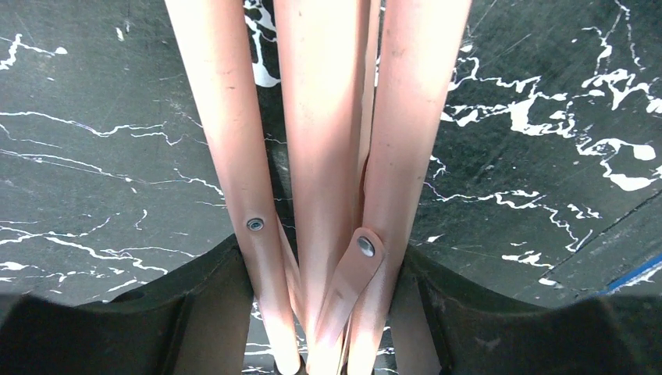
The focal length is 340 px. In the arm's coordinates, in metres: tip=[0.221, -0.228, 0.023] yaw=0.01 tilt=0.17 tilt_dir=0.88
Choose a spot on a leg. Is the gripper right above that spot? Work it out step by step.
Leg: at (208, 19)
Going straight down, the gripper lands at: (319, 230)
Gap right in the picture ≈ -0.024 m
Gap up in the picture ≈ 0.094 m
Picture right, in the arm's axes = (cos(yaw), sin(yaw)) = (cos(0.01), sin(0.01)) = (1.000, 0.010)
Picture up, in the arm's axes = (-sin(yaw), cos(yaw)) = (-0.010, 1.000)
Move = gap right × picture right + gap up × picture up = -0.024 × (1.000, 0.010) + 0.094 × (-0.010, 1.000) = (-0.025, 0.094) m
Target = tip + move = (0.221, -0.228) + (-0.025, 0.094) = (0.196, -0.134) m
Length of the move = √((-0.025)² + 0.094²) = 0.097 m
Lined up (within 0.02 m)? 0.097 ≥ 0.02, so no
